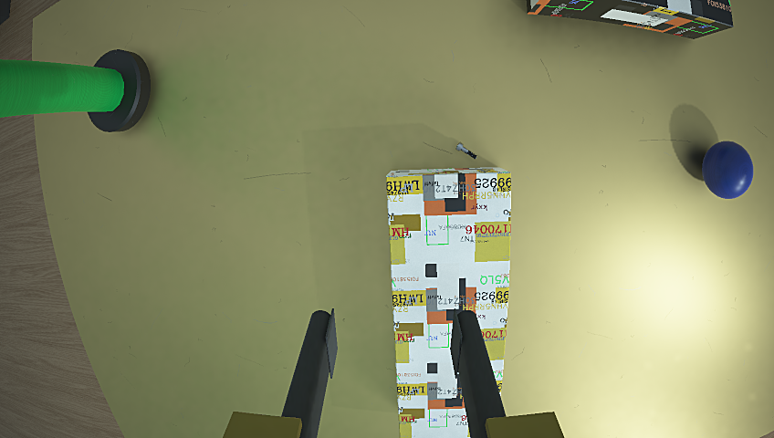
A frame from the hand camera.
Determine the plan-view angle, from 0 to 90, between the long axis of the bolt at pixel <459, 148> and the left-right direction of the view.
32 deg
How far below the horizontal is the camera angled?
77 deg
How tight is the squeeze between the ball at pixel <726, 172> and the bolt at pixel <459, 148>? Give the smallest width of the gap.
9.1 inches
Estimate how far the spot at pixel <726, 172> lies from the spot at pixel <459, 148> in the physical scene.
10.1 inches
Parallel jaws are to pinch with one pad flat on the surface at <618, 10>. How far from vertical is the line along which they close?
90 deg
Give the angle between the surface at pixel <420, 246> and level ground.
0 deg
